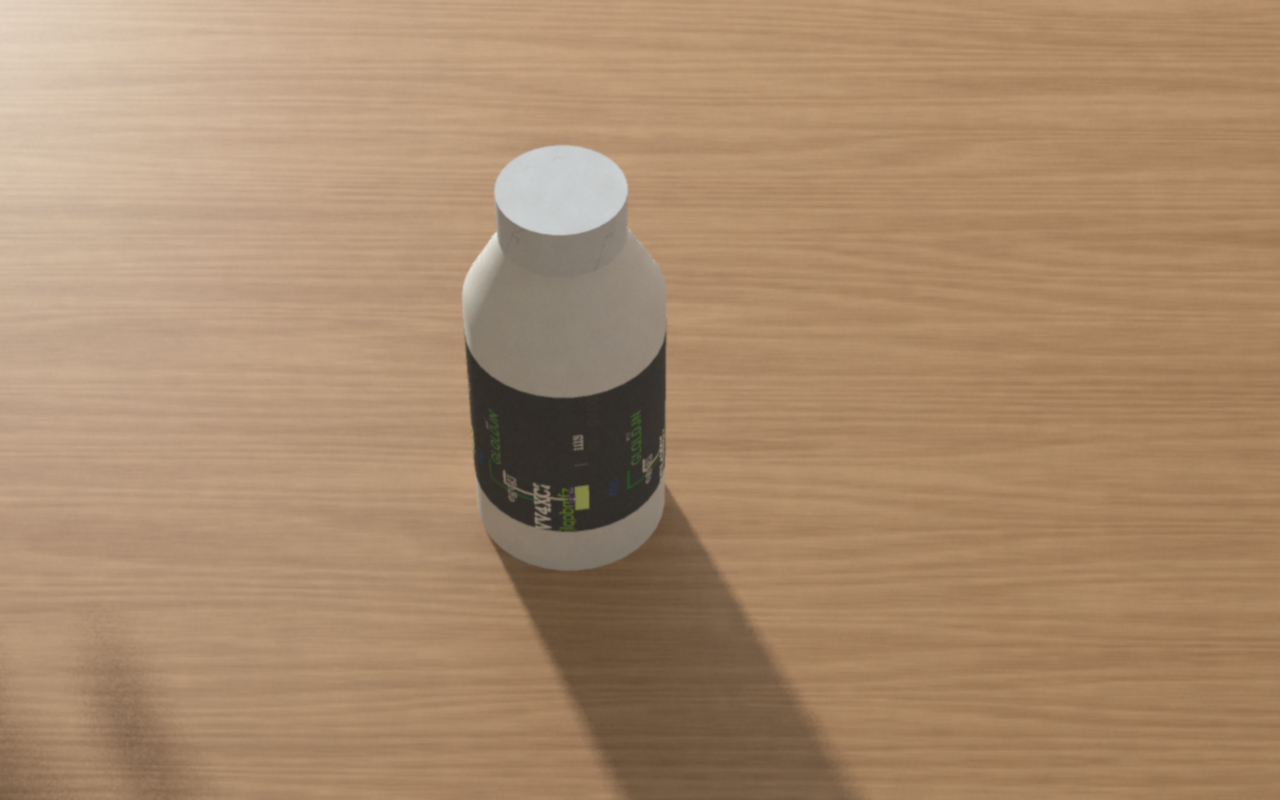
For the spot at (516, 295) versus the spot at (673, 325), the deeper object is the spot at (673, 325).
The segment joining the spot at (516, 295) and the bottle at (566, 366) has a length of 2.0 cm.
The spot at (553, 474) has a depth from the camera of 60.1 cm.
